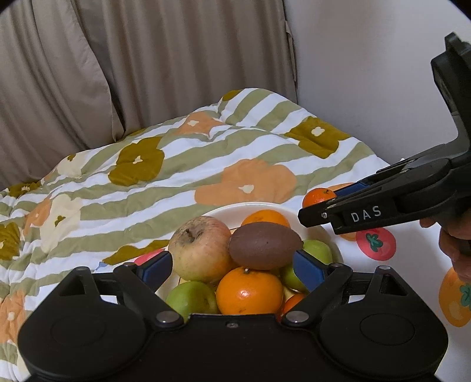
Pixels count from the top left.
Query: In the camera's frame, what displacement brings the brown kiwi at <265, 245> to where the reddish apple at <200, 248> is? Give left/right, up/down and forward/back.
(A) 5.8 cm right; 0.7 cm down; 2.4 cm forward (B) 5.8 cm left; 0.7 cm down; 2.4 cm forward
Result: B
Query: Is the measured width of the brown kiwi above 7.2 cm?
(A) No (B) Yes
Result: A
